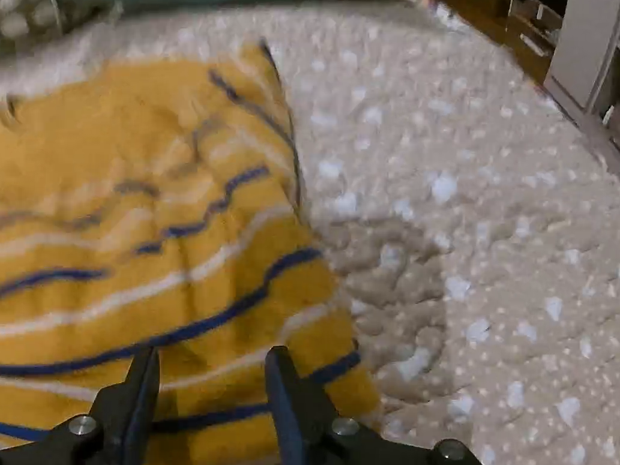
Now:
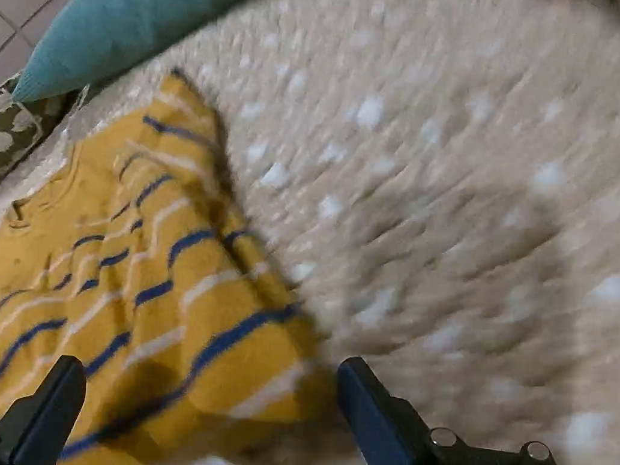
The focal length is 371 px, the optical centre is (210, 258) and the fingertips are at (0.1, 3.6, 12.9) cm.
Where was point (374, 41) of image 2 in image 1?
[453, 116]
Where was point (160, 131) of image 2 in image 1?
[232, 101]
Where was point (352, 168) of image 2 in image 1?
[418, 230]
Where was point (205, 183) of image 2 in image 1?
[292, 186]
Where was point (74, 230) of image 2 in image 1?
[109, 167]
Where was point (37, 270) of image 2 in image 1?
[47, 193]
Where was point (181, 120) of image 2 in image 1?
[260, 101]
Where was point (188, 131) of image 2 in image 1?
[267, 116]
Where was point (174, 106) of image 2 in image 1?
[255, 82]
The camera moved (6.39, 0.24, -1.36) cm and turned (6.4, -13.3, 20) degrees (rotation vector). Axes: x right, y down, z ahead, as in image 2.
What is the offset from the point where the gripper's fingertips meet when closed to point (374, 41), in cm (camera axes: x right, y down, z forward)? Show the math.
Match in image 1: (453, 116)
Lens distortion: too large to triangulate
Estimated depth ≈ 18.3 cm
Right of the camera ≈ 10.1 cm
Down from the camera ≈ -13.4 cm
From the fingertips = (right, down, depth) - fingertips = (10.1, -13.4, 18.3) - (0.1, 3.6, 12.9) = (10.0, -17.0, 5.4) cm
If I closed now, would that point be between the fingertips? no
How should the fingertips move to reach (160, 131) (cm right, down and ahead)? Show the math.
Match in image 1: (232, 101)
Lens distortion: small
Without the rotation = (232, 101) rotated by (-6.4, 13.3, -20) degrees = (269, 131)
Disparity in x = 269 - 160 = 109 px
Pixels from centre = 269 - 210 = 59 px
Depth = (focal length · move right - pixels from centre · move ahead) / disparity = (371 · 6.39 - 59 · (-1.36)) / 109 = (2370.69 - (-80.24)) / 109 = 2450.93 / 109 = 22.5 cm
Right of the camera ≈ -3.2 cm
Down from the camera ≈ -8.1 cm
From the fingertips = (right, down, depth) - fingertips = (-3.2, -8.1, 22.5) - (0.1, 3.6, 12.9) = (-3.3, -11.7, 9.6) cm
If I closed now, would that point be between the fingertips? no
